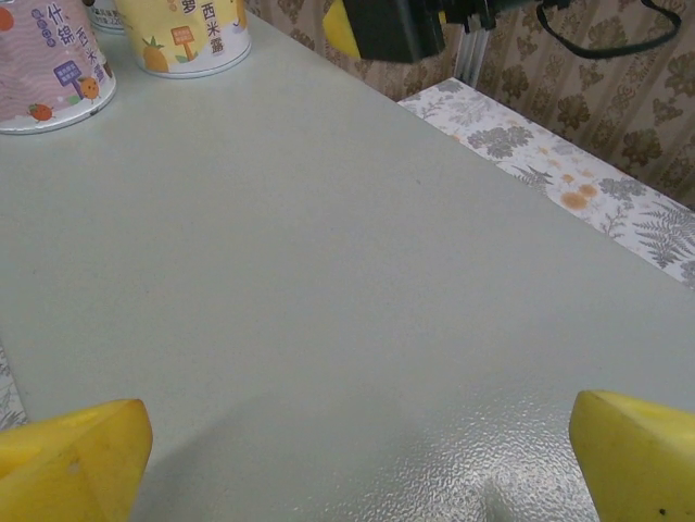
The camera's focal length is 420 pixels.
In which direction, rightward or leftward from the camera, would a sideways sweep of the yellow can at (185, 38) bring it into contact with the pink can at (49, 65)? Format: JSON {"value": "leftward"}
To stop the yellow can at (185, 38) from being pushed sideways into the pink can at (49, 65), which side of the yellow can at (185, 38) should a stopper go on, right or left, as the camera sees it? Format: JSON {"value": "left"}
